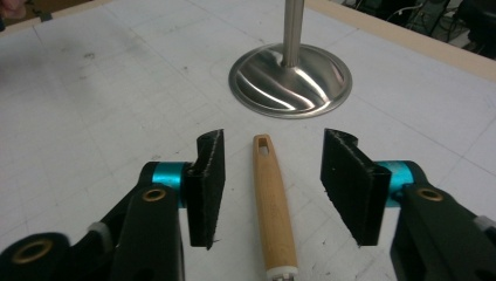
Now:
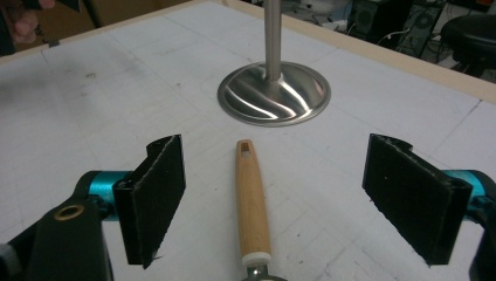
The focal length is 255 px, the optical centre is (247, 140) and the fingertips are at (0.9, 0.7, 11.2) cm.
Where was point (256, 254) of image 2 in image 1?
[283, 268]
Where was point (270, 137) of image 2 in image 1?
[289, 131]
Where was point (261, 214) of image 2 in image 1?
[285, 222]
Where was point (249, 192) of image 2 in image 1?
[271, 196]
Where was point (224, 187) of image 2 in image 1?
[241, 187]
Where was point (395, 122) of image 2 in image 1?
[423, 116]
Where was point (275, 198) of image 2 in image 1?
[297, 201]
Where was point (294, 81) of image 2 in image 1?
[311, 68]
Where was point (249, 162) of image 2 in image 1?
[269, 161]
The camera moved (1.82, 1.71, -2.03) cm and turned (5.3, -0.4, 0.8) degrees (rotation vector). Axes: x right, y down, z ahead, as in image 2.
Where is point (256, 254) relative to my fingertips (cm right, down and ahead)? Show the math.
Same point in image 1: (283, 268)
Lens distortion: small
Corrected for the turn = (283, 268) rotated by (-5.3, 0.4, -0.8) degrees = (289, 299)
Parallax in y = 299 - 254 = 45 px
Pixels from centre = 299 - 140 = 159 px
Depth = (focal length · move down - pixels from centre · move ahead) / parallax = (255 · 1.71 - 159 · (-2.03)) / 45 = (436.05 - (-322.77)) / 45 = 758.82 / 45 = 16.9 cm
Right of the camera = (x - centre x) · depth / focal length = (256 - 247) · 16.9 / 255 = 0.6 cm
Down from the camera = (y - centre y) · depth / focal length = (254 - 140) · 16.9 / 255 = 7.6 cm
Offset = (right, down, depth) - fingertips = (0.6, 7.6, 16.9) - (0.9, 0.7, 11.2) = (-0.3, 6.9, 5.7) cm
Between the fingers? no
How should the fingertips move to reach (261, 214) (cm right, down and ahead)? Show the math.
Same point in image 1: (285, 222)
Lens distortion: small
Corrected for the turn = (285, 222) rotated by (-5.3, 0.4, -0.8) degrees = (290, 248)
Parallax in y = 248 - 214 = 34 px
Pixels from centre = 248 - 140 = 108 px
Depth = (focal length · move down - pixels from centre · move ahead) / parallax = (255 · 1.71 - 108 · (-2.03)) / 34 = (436.05 - (-219.24)) / 34 = 655.29 / 34 = 19.3 cm
Right of the camera = (x - centre x) · depth / focal length = (261 - 247) · 19.3 / 255 = 1.1 cm
Down from the camera = (y - centre y) · depth / focal length = (214 - 140) · 19.3 / 255 = 5.6 cm
Offset = (right, down, depth) - fingertips = (1.1, 5.6, 19.3) - (0.9, 0.7, 11.2) = (0.2, 4.9, 8.1) cm
Between the fingers? no
